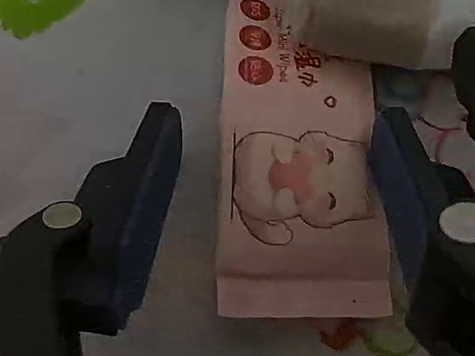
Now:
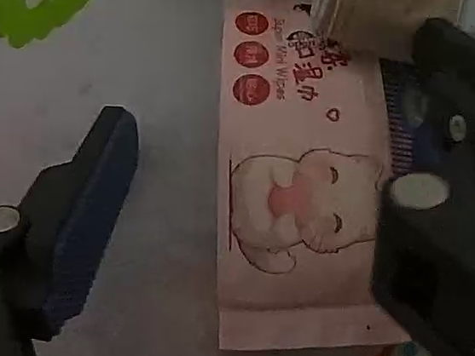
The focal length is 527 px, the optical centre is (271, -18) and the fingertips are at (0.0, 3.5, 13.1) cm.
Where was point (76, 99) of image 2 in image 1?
[75, 84]
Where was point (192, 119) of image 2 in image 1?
[191, 101]
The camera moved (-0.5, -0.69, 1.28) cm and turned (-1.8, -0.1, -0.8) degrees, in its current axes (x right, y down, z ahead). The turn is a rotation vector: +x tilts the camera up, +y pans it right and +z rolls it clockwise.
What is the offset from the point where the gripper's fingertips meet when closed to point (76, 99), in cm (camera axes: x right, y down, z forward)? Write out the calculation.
Match in image 1: (75, 84)
Lens distortion: significant, but it mostly cancels in the depth
With the camera's turn undone = (75, 84) rotated by (1.8, 0.1, 0.8) degrees = (76, 64)
Shift in y = 64 - 99 = -35 px
Pixels from centre = 64 - (-18) = 82 px
Depth = (focal length * move down - pixels from centre * move ahead) / shift = (527 * (-0.69) - 82 * 1.28) / (-35) = (-363.63 - 104.96) / (-35) = -468.59 / (-35) = 13.4 cm
Right of the camera ~ -5.3 cm
Down from the camera ~ 3.2 cm
From the fingertips = (right, down, depth) - fingertips = (-5.3, 3.2, 13.4) - (0.0, 3.5, 13.1) = (-5.3, -0.3, 0.3) cm
Between the fingers? no
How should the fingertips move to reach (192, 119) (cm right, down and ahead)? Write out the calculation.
Match in image 1: (191, 101)
Lens distortion: small
With the camera's turn undone = (191, 101) rotated by (1.8, 0.1, 0.8) degrees = (191, 83)
Shift in y = 83 - 119 = -36 px
Pixels from centre = 83 - (-18) = 101 px
Depth = (focal length * move down - pixels from centre * move ahead) / shift = (527 * (-0.69) - 101 * 1.28) / (-36) = (-363.63 - 129.28) / (-36) = -492.91 / (-36) = 13.7 cm
Right of the camera = (x - centre x) * depth / focal length = (192 - 271) * 13.7 / 527 = -2.1 cm
Down from the camera = (y - centre y) * depth / focal length = (119 - (-18)) * 13.7 / 527 = 3.6 cm
From the fingertips = (right, down, depth) - fingertips = (-2.1, 3.6, 13.7) - (0.0, 3.5, 13.1) = (-2.1, 0.1, 0.6) cm
Between the fingers? maybe
